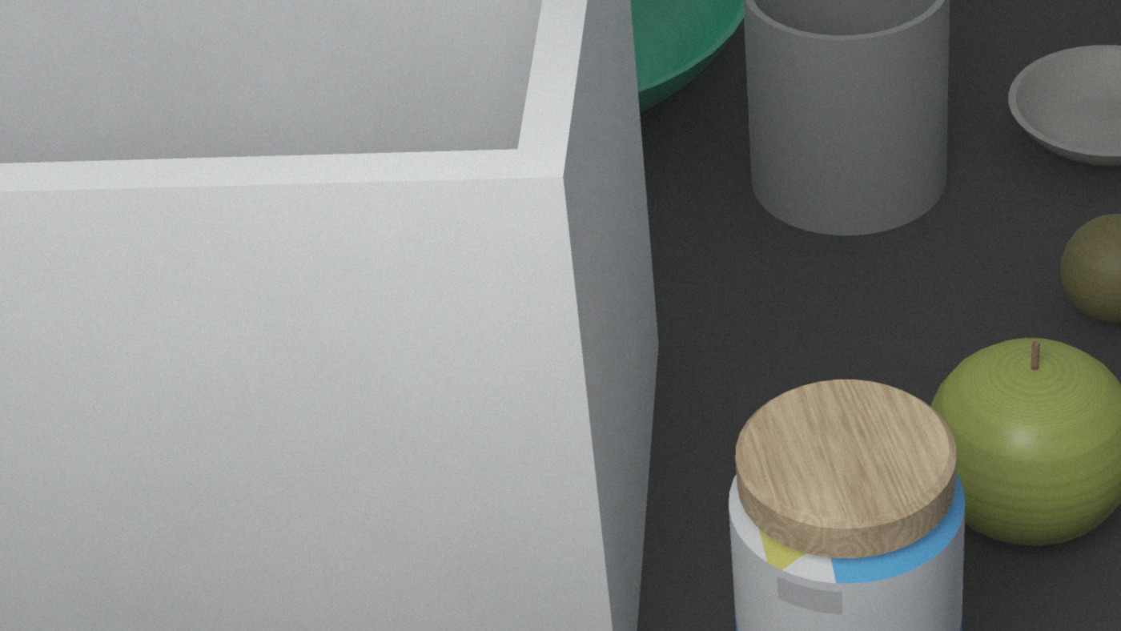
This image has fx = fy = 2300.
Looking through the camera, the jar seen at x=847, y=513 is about 61.2 cm away.
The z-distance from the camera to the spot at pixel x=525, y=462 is 62.7 cm.
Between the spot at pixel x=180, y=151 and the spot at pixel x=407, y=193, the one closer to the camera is the spot at pixel x=407, y=193.
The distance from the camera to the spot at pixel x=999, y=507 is 72.8 cm.
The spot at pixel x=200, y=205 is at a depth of 58.0 cm.
